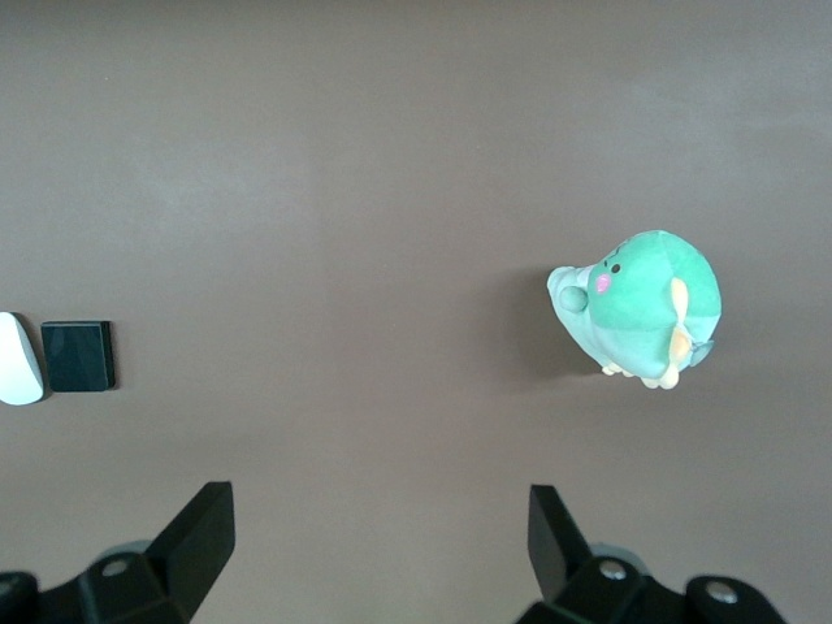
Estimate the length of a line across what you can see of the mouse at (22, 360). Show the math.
Actual size ≈ 9.8 cm
Endpoints: (22, 325), (22, 404)
Apparent size = 404 − 325 = 79 px
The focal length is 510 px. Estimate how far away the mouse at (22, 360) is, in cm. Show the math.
Depth = focal length × actual size / apparent size = 510 × 9.8 / 79 = 63.3 cm
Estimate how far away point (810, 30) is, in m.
0.527
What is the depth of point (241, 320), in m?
0.591
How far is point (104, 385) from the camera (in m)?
0.596
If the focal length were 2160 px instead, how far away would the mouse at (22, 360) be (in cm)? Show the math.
Depth = focal length × actual size / apparent size = 2160 × 9.8 / 79 = 267.9 cm
